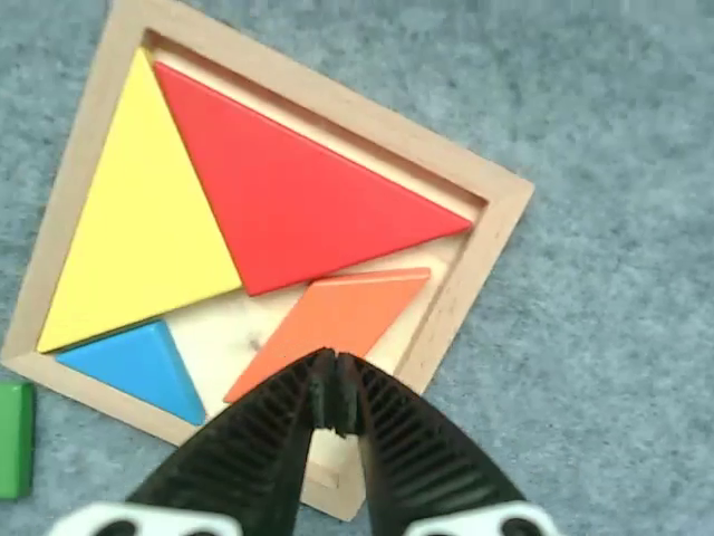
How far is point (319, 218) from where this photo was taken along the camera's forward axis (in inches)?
5.46

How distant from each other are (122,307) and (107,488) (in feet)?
0.22

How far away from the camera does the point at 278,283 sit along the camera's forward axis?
14.3cm

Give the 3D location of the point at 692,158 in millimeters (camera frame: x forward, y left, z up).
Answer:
(142, -91, 31)

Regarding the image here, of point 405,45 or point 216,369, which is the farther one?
point 216,369

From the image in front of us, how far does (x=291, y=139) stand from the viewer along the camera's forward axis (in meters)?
0.14

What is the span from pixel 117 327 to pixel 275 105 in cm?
7.9

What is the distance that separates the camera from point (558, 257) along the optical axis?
0.489 feet

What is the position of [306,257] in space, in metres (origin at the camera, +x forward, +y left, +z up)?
(0.141, 0.017, 0.003)

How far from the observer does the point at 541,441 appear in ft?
0.52

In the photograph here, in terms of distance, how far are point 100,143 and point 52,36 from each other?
0.03m

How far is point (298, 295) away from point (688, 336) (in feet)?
0.39

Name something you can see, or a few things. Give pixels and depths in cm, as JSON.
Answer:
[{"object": "large red triangle", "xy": [290, 201], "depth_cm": 13.8}, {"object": "square wooden tray", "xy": [508, 218], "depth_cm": 13.9}, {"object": "large yellow triangle", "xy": [140, 246], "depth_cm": 14.3}, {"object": "orange parallelogram", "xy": [335, 319], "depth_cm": 14.6}, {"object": "small light-blue triangle", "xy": [140, 362], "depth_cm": 15.1}]

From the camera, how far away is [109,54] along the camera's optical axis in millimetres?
132

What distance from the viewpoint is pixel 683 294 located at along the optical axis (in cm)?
15.0

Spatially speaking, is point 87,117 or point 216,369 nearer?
point 87,117

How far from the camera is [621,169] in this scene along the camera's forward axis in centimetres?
14.3
